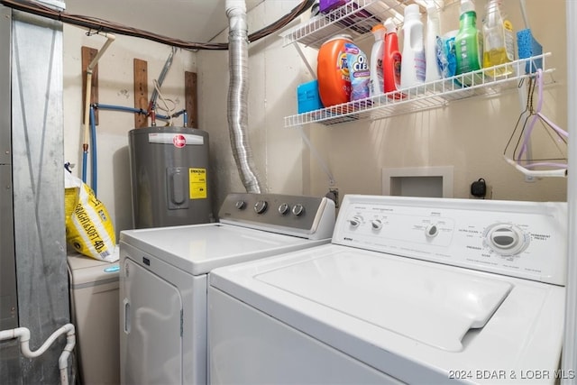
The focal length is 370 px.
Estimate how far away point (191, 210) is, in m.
1.89
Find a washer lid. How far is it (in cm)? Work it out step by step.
Location: (397, 294)
Opposite edges: (258, 274), (494, 310)
Apparent size = sqrt((494 - 258)^2 + (310 - 274)^2) = 239 px
Real size ≈ 45.9 cm
Depth = focal length * real size / apparent size = 370 * 45.9 / 239 = 71.1 cm
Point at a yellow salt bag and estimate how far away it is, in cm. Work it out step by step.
Location: (87, 222)
Opposite edges: (67, 171), (105, 261)
Apparent size = sqrt((105 - 67)^2 + (261 - 171)^2) = 98 px
Real size ≈ 41.7 cm
Depth = focal length * real size / apparent size = 370 * 41.7 / 98 = 157.4 cm
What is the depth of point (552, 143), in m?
0.99
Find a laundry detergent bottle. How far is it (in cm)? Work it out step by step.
Location: (412, 49)
Opposite edges: (412, 86), (413, 4)
Apparent size = sqrt((413 - 412)^2 + (86 - 4)^2) = 82 px
Real size ≈ 23.3 cm
Depth = focal length * real size / apparent size = 370 * 23.3 / 82 = 105.1 cm
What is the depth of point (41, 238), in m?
1.28
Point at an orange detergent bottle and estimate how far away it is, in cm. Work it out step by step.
Location: (334, 71)
Opposite edges: (333, 105), (334, 36)
Apparent size = sqrt((334 - 333)^2 + (105 - 36)^2) = 69 px
Real size ≈ 22.8 cm
Depth = focal length * real size / apparent size = 370 * 22.8 / 69 = 122.3 cm
